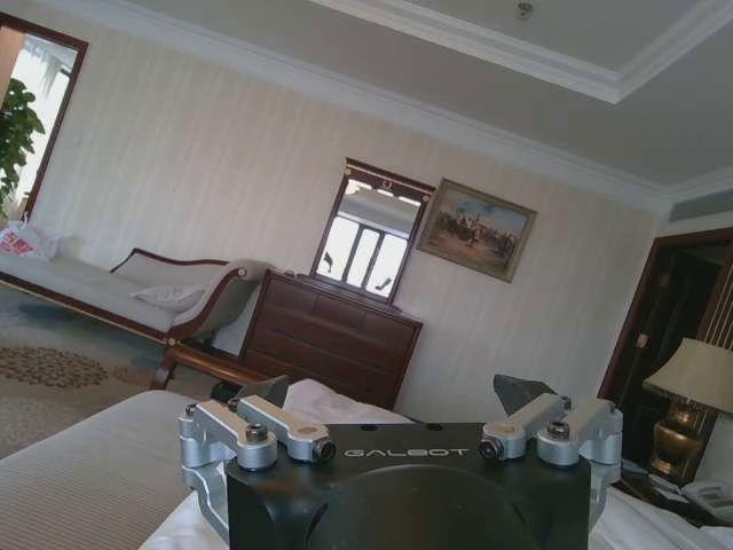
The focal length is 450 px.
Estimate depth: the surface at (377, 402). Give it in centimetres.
about 313.7 cm
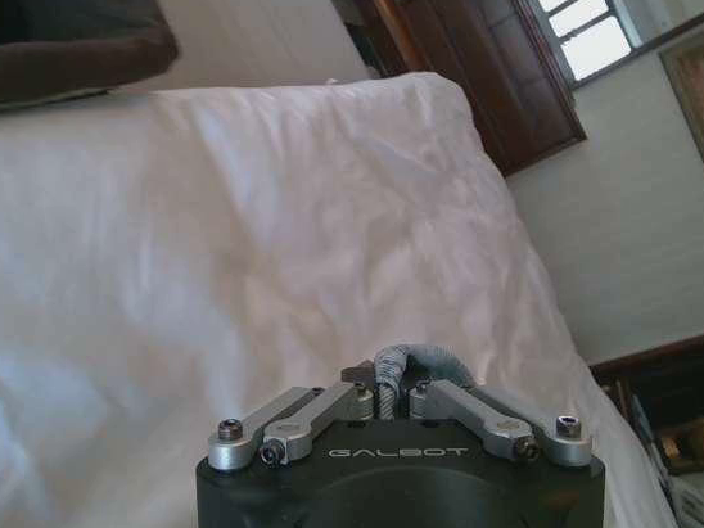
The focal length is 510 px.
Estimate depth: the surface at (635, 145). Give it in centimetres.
about 300.4 cm
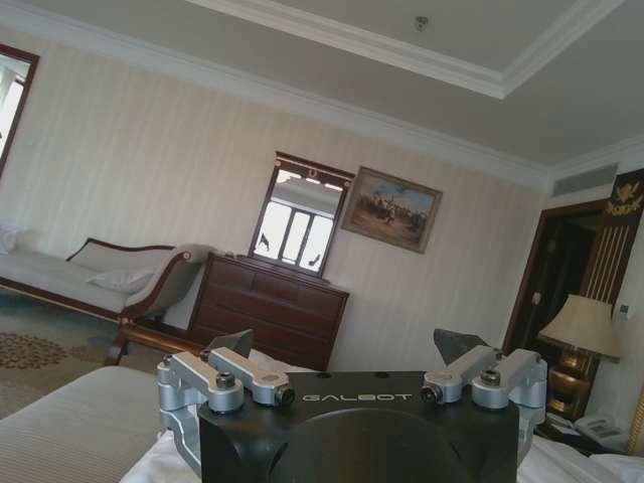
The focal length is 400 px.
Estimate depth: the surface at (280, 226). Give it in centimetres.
about 358.6 cm
